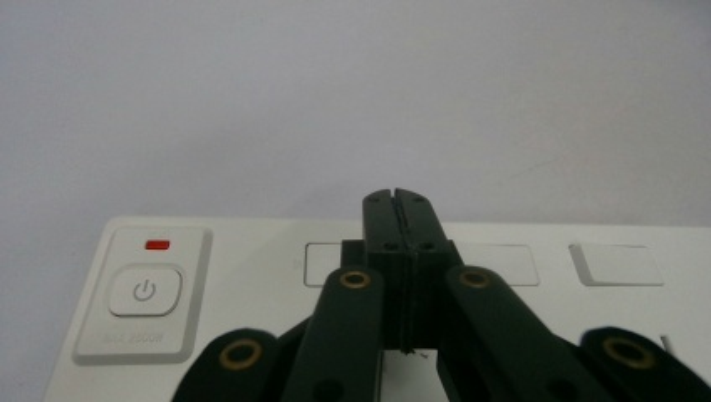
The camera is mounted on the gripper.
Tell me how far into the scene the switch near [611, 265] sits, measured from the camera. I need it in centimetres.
11.8
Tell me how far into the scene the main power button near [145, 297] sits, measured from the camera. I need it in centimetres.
9.8
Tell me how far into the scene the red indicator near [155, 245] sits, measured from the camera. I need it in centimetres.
10.6
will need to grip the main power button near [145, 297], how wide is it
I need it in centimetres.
1.8
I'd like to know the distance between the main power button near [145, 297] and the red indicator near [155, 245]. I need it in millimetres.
15
